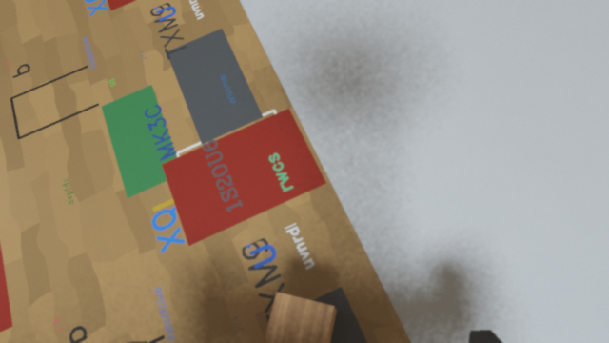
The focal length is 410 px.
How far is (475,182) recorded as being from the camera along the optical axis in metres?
0.21

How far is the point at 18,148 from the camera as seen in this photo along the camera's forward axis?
0.25 metres

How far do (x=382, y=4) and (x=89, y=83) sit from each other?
0.633ft

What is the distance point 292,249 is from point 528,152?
5.28 inches

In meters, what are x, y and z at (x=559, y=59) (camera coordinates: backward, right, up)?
(-0.234, 0.146, 0.064)

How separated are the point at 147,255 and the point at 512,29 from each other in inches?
9.69

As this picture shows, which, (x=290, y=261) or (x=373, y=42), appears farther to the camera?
(x=373, y=42)

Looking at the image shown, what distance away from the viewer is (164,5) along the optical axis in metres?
0.28

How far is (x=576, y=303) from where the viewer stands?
18.9 centimetres

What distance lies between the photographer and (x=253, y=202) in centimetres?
22.2

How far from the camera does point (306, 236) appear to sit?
0.21 meters

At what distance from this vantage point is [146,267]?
0.21 meters

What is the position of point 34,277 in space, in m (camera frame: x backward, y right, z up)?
(-0.219, -0.144, -0.057)

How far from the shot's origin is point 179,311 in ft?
0.67

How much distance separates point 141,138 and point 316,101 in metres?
0.11

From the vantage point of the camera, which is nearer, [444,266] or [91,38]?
[444,266]

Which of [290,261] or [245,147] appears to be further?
[245,147]
